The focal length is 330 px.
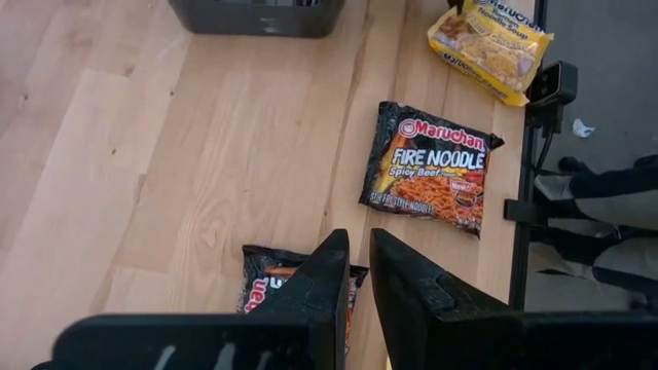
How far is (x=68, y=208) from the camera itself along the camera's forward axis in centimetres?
32.1

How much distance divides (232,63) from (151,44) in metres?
0.089

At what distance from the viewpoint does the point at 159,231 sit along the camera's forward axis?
33.2cm

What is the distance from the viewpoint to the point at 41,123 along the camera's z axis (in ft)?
1.082

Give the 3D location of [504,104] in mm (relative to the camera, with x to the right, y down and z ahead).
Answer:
(222, -108, 425)

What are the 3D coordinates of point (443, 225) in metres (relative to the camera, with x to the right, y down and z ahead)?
(0.129, 0.043, 0.382)

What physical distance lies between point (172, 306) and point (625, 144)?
170.9 cm

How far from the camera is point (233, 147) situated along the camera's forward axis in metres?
0.359

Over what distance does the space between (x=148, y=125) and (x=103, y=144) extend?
0.047 m

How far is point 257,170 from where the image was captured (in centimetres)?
35.9

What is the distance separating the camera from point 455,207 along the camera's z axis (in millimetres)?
359

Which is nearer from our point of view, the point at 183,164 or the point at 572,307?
the point at 183,164

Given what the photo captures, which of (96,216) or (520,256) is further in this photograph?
(520,256)

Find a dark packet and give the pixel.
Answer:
[269,288]

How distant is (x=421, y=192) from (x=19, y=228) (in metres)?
0.395

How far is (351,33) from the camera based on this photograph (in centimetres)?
40.6

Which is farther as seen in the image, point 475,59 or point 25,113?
point 475,59

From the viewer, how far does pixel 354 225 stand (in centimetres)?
36.6
